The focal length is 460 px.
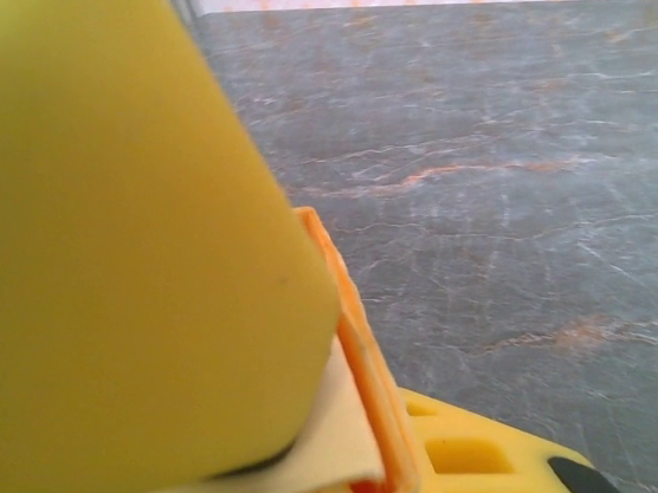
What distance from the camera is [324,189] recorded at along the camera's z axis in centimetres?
24.5

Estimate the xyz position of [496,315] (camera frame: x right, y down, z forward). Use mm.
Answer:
(59, 24, 163)

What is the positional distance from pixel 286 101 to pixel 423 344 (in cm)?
24.1

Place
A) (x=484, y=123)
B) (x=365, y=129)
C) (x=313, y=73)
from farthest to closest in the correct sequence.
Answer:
1. (x=313, y=73)
2. (x=365, y=129)
3. (x=484, y=123)

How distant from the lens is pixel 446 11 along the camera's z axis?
0.423 metres

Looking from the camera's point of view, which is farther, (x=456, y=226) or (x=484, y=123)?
(x=484, y=123)

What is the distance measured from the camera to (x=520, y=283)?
0.172 m

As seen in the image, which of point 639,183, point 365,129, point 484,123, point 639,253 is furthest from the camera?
point 365,129

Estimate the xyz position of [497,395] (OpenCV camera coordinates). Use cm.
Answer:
(5.2, 4.6, 14.2)

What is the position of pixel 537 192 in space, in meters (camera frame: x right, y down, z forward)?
(0.095, -0.025, 0.207)

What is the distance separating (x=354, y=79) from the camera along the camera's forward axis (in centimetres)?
34.6

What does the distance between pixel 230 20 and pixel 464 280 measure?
51.9cm

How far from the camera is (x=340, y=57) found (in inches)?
15.35

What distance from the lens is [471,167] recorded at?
232 millimetres

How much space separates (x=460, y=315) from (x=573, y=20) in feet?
0.987

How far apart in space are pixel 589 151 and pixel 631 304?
0.316 feet

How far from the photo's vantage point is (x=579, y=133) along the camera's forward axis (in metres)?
0.234

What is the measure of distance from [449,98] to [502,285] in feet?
0.535

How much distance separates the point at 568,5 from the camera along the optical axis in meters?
0.371

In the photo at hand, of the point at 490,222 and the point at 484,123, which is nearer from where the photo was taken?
the point at 490,222

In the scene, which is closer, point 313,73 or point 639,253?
point 639,253

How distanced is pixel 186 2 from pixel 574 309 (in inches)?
26.66

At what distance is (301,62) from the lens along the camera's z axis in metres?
0.400
